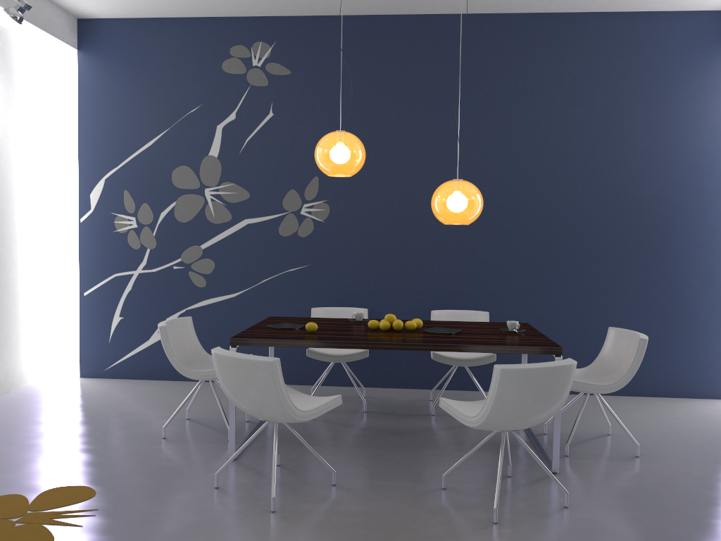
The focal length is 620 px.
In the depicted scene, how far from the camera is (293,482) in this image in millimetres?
3626

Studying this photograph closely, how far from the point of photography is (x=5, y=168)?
547cm

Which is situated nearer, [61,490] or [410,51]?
[61,490]

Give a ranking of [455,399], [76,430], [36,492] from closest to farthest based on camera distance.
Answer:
1. [36,492]
2. [76,430]
3. [455,399]

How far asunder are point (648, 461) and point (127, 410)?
3.89 m

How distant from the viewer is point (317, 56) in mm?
5860

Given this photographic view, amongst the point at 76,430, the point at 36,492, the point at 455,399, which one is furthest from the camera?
the point at 455,399

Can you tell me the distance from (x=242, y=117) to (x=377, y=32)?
149 cm

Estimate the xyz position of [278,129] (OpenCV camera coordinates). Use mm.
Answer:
(-778, -1333, 5923)

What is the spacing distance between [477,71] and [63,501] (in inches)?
186

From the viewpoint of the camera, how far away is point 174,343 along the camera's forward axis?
4525mm

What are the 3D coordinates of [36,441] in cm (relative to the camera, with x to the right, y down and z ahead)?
(-222, 117, 428)

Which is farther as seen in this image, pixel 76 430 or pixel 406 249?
pixel 406 249

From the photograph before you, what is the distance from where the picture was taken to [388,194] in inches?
231

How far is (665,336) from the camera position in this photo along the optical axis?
5.73m

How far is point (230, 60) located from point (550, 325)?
12.8 ft

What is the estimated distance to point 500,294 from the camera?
230 inches

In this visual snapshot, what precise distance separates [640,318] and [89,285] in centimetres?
526

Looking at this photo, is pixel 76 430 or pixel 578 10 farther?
pixel 578 10

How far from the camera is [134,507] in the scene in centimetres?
325

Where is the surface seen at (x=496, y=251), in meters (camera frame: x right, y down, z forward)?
(1.27, -0.18, 5.82)

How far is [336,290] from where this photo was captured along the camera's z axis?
19.5 feet

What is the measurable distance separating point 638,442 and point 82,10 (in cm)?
600
